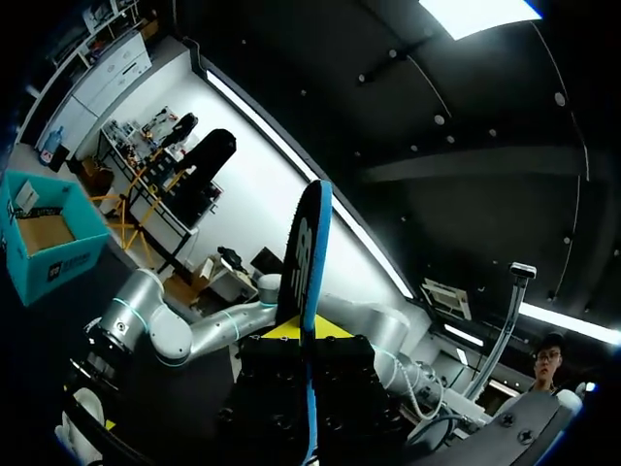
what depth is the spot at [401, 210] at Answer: approximately 3198 millimetres
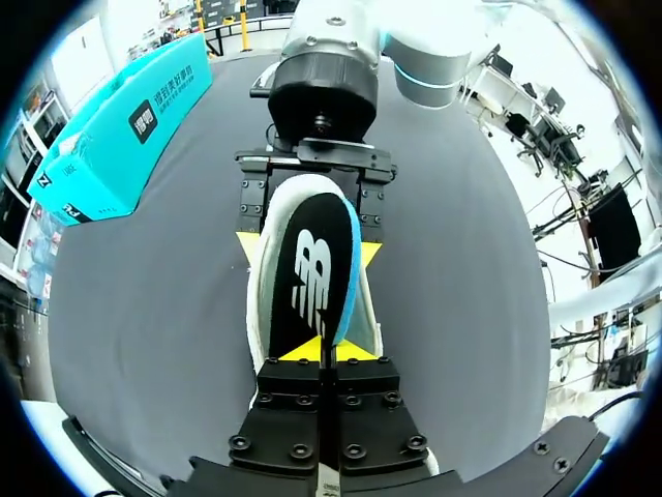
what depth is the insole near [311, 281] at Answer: approximately 105 millimetres
